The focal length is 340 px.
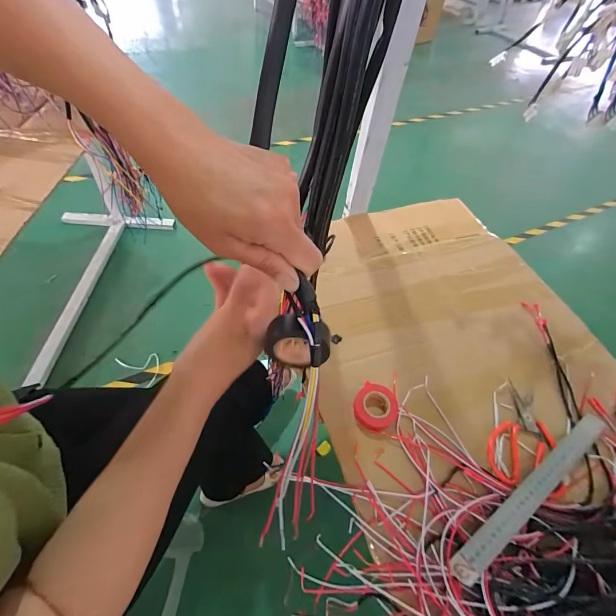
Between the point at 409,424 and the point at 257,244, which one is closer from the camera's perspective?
the point at 257,244

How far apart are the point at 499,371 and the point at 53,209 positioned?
1.729 m

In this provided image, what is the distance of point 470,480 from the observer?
0.447 metres

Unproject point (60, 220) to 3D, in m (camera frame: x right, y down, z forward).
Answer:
(-1.047, -0.373, 1.417)

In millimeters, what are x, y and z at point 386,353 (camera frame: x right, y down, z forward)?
(124, 71, 541)

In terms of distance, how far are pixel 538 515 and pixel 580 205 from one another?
205.9 cm

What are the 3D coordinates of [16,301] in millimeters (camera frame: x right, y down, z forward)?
(-993, -25, 1150)

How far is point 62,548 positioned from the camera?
0.921ft

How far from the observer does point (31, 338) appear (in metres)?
1.078

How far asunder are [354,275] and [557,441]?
38.3cm

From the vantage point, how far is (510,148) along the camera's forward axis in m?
2.120

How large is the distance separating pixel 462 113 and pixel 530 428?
241.4 cm

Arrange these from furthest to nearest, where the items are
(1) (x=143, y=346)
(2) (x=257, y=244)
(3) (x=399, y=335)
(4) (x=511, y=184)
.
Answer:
(4) (x=511, y=184)
(1) (x=143, y=346)
(3) (x=399, y=335)
(2) (x=257, y=244)

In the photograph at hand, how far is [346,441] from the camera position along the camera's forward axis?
457 mm

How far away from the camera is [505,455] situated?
465mm

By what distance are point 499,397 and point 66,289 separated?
1370 millimetres

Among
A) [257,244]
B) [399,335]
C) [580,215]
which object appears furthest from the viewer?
[580,215]

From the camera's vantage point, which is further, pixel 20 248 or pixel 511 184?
pixel 511 184

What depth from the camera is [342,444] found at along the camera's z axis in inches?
17.97

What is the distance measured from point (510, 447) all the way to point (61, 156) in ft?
3.435

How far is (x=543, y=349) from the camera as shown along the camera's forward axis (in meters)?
0.555

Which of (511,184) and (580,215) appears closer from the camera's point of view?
(580,215)

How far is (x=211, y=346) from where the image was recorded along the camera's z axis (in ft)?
0.929
